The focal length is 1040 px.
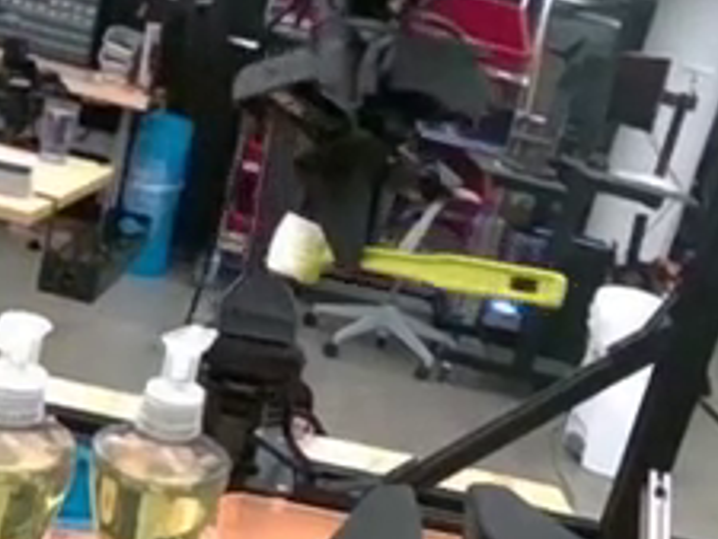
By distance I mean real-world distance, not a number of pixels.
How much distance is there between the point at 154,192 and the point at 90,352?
120.5 cm

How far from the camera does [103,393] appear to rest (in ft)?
3.317

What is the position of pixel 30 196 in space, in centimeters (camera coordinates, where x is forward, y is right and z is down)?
(206.5, -65.3, -14.2)

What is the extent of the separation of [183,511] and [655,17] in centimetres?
516.0

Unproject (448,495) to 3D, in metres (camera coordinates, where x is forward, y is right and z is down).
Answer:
(0.917, 0.080, 0.205)

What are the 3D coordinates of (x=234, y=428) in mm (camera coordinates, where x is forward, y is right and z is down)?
(877, -107, 137)

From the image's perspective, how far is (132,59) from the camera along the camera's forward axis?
15.318 feet

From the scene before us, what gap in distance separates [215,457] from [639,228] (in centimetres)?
413.7

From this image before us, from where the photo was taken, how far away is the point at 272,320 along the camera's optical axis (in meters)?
0.855

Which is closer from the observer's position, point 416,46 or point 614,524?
point 416,46

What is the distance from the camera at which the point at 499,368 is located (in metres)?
4.450

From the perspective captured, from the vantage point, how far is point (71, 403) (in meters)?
0.948

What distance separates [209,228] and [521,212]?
145.9cm

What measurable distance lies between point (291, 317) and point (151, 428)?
1.371ft

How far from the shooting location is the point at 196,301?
4.387 meters

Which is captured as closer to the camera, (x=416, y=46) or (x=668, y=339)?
(x=416, y=46)

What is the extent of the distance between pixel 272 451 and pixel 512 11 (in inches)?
162.25

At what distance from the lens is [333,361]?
405.4 cm

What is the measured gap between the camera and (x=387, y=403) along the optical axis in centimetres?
374.9

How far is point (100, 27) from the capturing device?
474.2 cm
